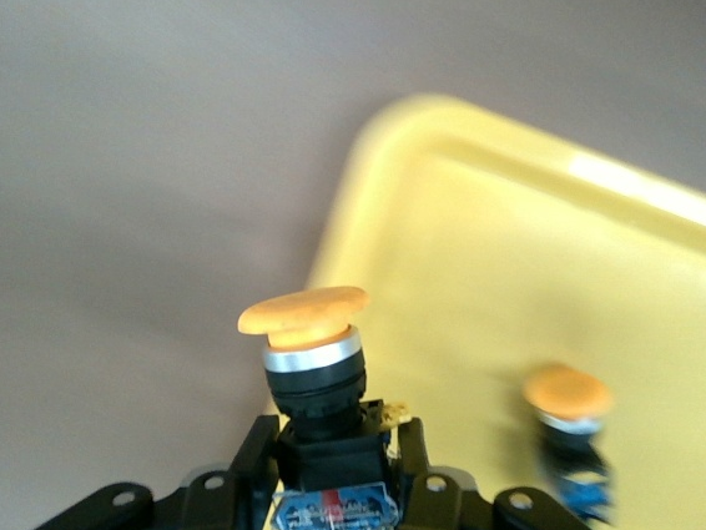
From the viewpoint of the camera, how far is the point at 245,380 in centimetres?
26.8

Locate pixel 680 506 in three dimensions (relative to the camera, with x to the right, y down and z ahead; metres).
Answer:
(0.202, 0.150, 0.286)

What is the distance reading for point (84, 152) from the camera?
239 millimetres

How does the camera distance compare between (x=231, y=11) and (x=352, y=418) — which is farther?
(x=231, y=11)

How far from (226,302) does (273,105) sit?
103 mm

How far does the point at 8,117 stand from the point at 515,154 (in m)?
0.240

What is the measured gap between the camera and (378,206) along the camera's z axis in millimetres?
224

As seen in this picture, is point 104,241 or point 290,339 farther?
point 104,241

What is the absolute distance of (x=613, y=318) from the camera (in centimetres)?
25.7

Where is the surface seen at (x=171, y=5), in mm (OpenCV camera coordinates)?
(-83, -118, 222)

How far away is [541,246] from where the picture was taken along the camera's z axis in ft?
0.814

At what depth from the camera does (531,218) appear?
0.245 m

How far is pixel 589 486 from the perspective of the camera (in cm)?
24.2

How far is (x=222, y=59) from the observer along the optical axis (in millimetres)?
228

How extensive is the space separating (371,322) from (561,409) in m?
0.107

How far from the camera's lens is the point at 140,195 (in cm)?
24.3

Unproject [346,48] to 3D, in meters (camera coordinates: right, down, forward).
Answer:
(-0.003, -0.101, 0.225)

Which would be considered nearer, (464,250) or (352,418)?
(352,418)

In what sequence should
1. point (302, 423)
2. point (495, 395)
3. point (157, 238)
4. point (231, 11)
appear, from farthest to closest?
point (495, 395), point (157, 238), point (231, 11), point (302, 423)

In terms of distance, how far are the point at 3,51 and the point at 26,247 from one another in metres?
0.092

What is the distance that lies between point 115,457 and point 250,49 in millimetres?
235

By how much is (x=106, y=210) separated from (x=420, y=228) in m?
0.158

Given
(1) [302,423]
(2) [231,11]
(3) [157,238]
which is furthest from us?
(3) [157,238]
